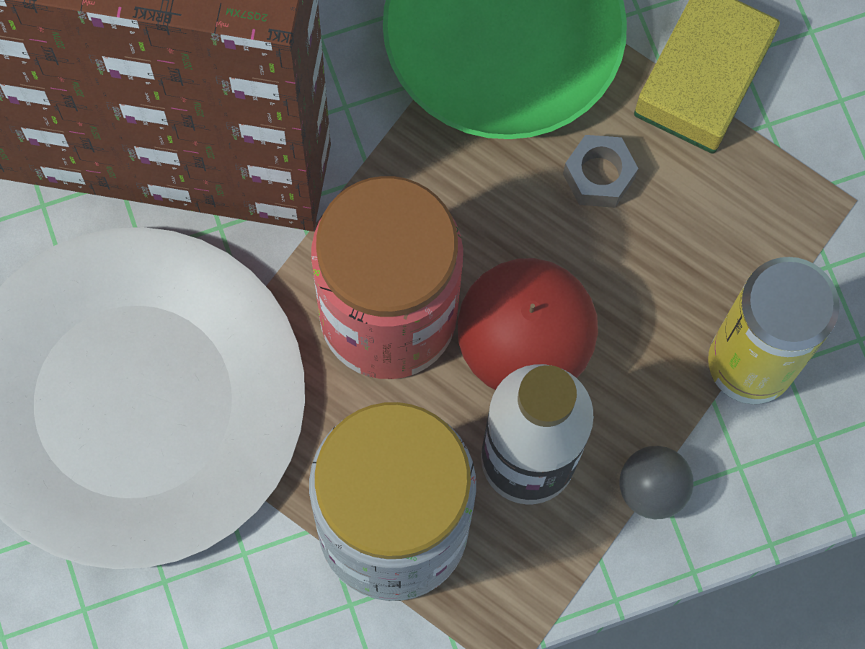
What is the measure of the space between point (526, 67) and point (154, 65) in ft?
1.051

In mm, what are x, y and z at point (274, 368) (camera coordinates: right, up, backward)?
(-94, -26, -1222)

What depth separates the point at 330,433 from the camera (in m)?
1.073

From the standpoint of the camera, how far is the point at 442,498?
106.3 centimetres

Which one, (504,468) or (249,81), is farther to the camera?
(504,468)

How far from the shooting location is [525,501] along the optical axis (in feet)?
3.968

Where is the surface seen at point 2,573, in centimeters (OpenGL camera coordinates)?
(-25.1, -14.5, -120.3)

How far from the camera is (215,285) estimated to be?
1236mm

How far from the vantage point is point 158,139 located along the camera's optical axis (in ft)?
3.755

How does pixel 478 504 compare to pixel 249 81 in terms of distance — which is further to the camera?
pixel 478 504

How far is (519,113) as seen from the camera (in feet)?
4.178

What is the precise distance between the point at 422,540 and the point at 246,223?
28.8cm

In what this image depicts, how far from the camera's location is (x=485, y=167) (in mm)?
1273

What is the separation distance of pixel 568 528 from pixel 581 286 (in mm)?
143

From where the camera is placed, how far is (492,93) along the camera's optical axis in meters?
1.282

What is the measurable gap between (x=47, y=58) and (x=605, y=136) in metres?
0.366
